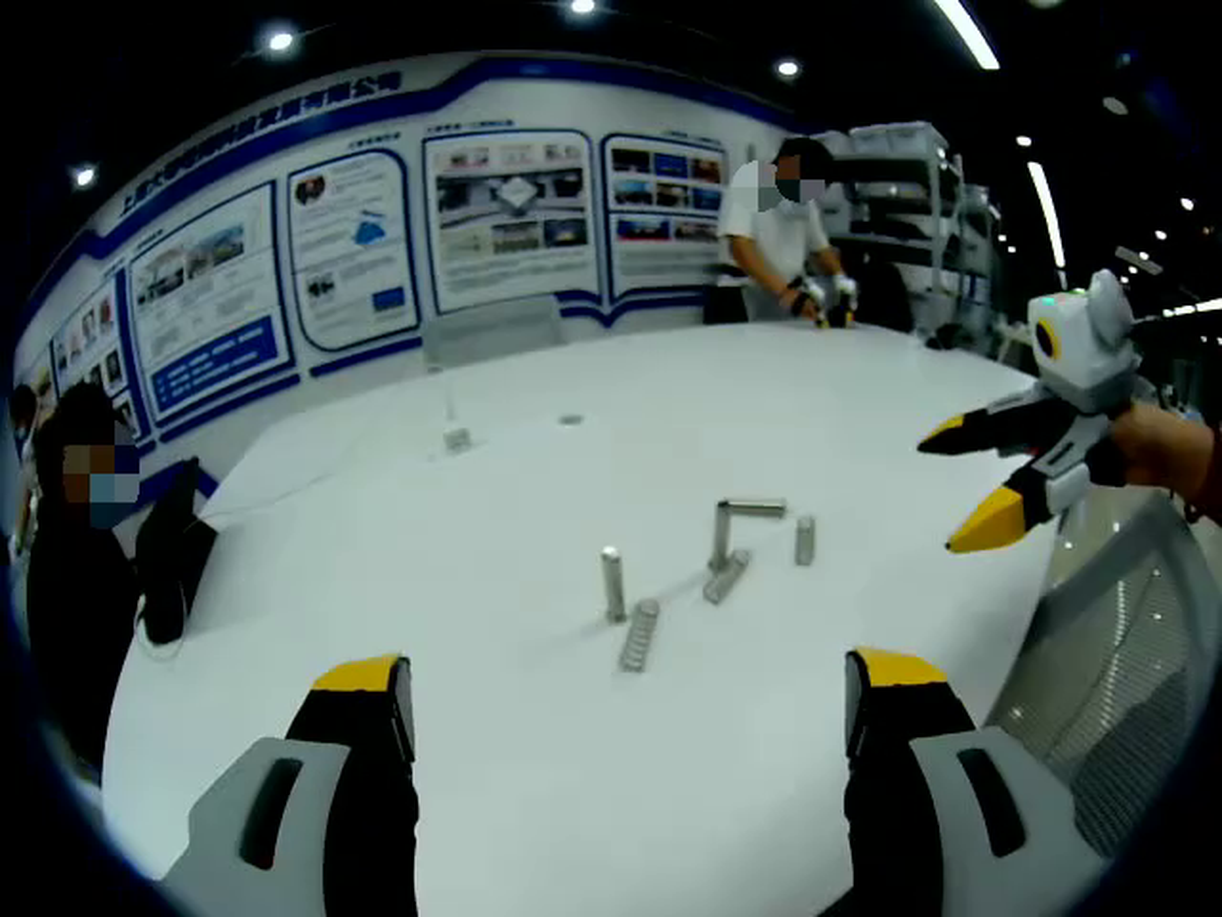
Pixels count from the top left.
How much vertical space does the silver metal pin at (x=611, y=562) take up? around 0.058 m
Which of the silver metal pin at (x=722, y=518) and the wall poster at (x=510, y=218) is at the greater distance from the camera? the wall poster
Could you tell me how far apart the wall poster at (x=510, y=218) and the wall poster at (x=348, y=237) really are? around 0.898 m
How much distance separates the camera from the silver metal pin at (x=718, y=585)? around 0.279 m
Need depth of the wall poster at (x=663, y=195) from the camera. around 2.153 m
